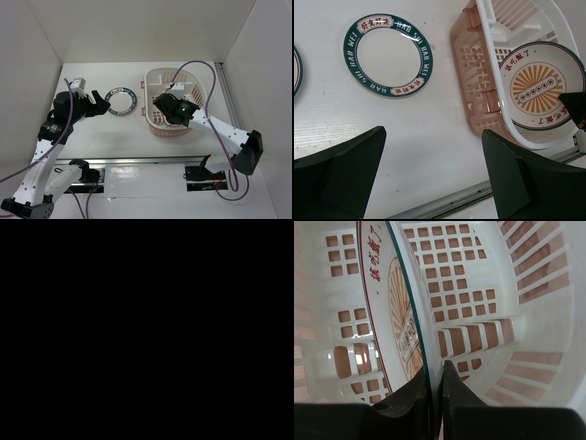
less depth (the spot at pixel column 459, row 249 vs the sunburst plate at column 397, row 316)	The sunburst plate at column 397, row 316
camera depth of the spot at pixel column 581, row 254	8.5 inches
the spot at pixel column 486, row 361 to the slotted wall at column 535, row 271 dist	5.6 inches
the spot at pixel column 515, row 435 z distance from camera	1.2 inches
the slotted wall at column 535, row 271 camera range	11.3 inches
farther object (the spot at pixel column 405, row 404 | the spot at pixel column 440, row 250)	The spot at pixel column 440, row 250
